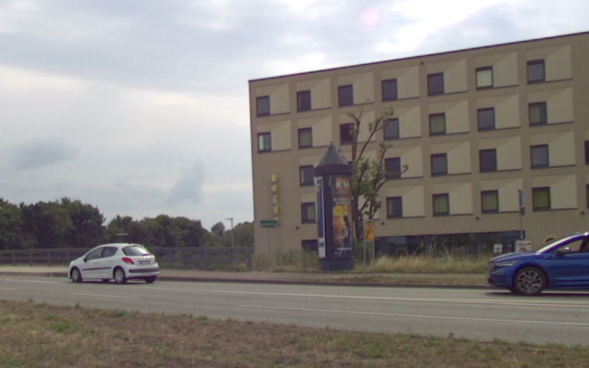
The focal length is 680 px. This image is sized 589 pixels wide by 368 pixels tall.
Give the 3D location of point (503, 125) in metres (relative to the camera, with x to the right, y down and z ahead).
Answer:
(13.71, -3.69, 49.19)

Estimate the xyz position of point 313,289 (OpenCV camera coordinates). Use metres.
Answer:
(0.56, 3.22, 21.42)

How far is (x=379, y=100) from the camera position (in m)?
51.3

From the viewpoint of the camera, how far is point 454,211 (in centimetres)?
4950

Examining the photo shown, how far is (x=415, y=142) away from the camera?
50430 millimetres

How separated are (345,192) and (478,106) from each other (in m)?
23.1

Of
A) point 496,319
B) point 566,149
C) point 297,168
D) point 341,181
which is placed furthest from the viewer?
point 297,168

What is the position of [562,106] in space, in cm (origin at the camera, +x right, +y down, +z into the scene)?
(1709, -476, 4843)

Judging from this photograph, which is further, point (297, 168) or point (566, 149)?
point (297, 168)

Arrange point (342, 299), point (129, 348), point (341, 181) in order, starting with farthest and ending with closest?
point (341, 181) → point (342, 299) → point (129, 348)

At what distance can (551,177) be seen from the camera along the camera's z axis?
48.2 meters

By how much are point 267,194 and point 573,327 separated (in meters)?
42.7

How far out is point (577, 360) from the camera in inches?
260

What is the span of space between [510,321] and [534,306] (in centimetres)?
407

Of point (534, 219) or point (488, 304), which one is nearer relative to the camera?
point (488, 304)

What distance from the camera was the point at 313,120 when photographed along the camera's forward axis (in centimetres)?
5240

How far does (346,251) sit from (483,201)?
2263 cm

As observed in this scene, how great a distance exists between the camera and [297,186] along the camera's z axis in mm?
52323

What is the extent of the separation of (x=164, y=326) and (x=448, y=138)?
141 ft

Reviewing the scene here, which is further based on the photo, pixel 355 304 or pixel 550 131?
pixel 550 131

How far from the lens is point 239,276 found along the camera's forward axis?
28.2 meters

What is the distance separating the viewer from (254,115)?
176 feet

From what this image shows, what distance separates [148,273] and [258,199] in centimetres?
2998
